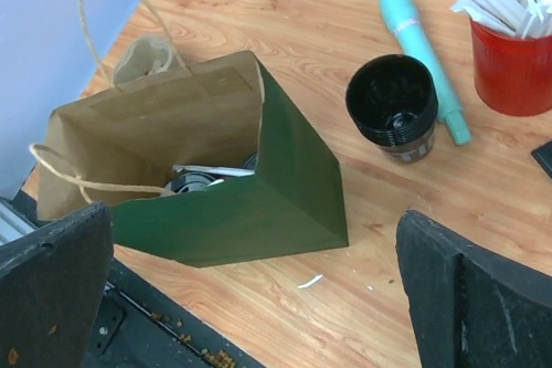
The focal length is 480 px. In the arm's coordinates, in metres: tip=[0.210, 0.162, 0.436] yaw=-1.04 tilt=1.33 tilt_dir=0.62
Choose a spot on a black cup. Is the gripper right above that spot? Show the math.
Black cup: at (392, 105)
Spot straight below the gripper: (418, 328)
Error right in the image ~ 0.008 m, after correcting for the viewing angle (in raw pixels, the point is left of the landing spot)
Error up in the image ~ 0.241 m
Image right, in the arm's axes = (cos(yaw), sin(yaw)) = (cos(-1.04), sin(-1.04)) = (0.506, -0.862)
Image up, in the arm's axes = (-sin(yaw), cos(yaw)) = (0.862, 0.506)
Move = error right * image right + error up * image up = 0.008 * (0.506, -0.862) + 0.241 * (0.862, 0.506) = (0.212, 0.115) m
New position = tip + move = (0.210, 0.162) + (0.212, 0.115) = (0.422, 0.277) m
Distance to move = sqrt(0.212**2 + 0.115**2) = 0.241 m
Lined up (within 0.02 m)? 0.241 >= 0.02, so no
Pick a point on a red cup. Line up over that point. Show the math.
Red cup: at (526, 66)
Spot straight below the gripper: (418, 328)
Error right in the image ~ 0.144 m
Error up in the image ~ 0.223 m
Image right, in the arm's axes = (cos(yaw), sin(yaw)) = (cos(-1.04), sin(-1.04)) = (0.506, -0.862)
Image up, in the arm's axes = (-sin(yaw), cos(yaw)) = (0.862, 0.506)
Move = error right * image right + error up * image up = 0.144 * (0.506, -0.862) + 0.223 * (0.862, 0.506) = (0.265, -0.011) m
New position = tip + move = (0.210, 0.162) + (0.265, -0.011) = (0.475, 0.151) m
Distance to move = sqrt(0.265**2 + (-0.011)**2) = 0.265 m
Lined up before moving (within 0.02 m)? 0.265 >= 0.02, so no
